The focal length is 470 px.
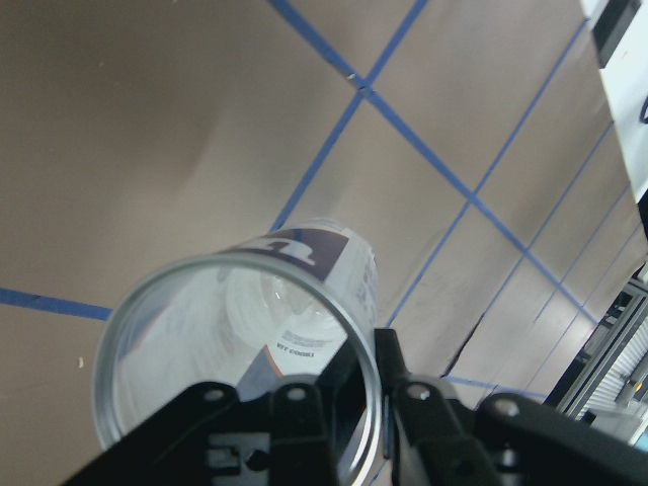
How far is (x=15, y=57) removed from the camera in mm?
232

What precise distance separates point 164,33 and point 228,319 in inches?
6.83

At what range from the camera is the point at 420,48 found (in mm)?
400

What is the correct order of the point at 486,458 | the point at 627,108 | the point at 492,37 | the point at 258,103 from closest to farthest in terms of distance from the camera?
the point at 486,458
the point at 258,103
the point at 492,37
the point at 627,108

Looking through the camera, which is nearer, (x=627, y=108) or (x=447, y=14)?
(x=447, y=14)

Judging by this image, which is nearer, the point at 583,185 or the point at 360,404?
the point at 360,404

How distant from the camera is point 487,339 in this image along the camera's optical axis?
0.806m

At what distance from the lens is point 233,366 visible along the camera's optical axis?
0.675ft

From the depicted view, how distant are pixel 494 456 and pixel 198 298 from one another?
125 millimetres

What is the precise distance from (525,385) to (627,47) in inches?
29.33

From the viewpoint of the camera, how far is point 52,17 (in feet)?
0.767

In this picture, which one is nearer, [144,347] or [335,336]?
[144,347]

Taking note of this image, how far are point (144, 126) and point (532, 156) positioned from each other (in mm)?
490

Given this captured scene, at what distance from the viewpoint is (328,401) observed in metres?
0.113

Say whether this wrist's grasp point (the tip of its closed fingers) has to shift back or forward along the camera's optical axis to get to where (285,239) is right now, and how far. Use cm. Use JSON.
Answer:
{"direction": "forward", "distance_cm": 2.0}

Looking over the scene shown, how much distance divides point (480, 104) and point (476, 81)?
0.097 feet

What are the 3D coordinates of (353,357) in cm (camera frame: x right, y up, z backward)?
(0.6, -3.3, -13.5)

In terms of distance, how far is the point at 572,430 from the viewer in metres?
0.097

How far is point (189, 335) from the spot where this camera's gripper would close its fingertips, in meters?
0.074

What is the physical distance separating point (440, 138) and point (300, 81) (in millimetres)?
188

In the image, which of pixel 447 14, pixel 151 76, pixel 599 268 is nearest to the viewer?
pixel 151 76

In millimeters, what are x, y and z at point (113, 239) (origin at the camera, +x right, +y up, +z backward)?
(-143, 1, -309)

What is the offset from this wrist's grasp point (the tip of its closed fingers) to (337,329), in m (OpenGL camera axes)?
(-0.009, -0.008, -0.090)

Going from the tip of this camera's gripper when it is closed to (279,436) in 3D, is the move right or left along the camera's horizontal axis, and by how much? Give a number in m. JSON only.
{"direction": "left", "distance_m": 0.022}

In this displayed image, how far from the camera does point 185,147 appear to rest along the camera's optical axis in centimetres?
31.0

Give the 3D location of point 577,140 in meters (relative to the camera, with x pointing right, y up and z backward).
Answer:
(0.347, 0.143, -0.668)

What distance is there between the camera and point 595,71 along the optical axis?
0.608 m
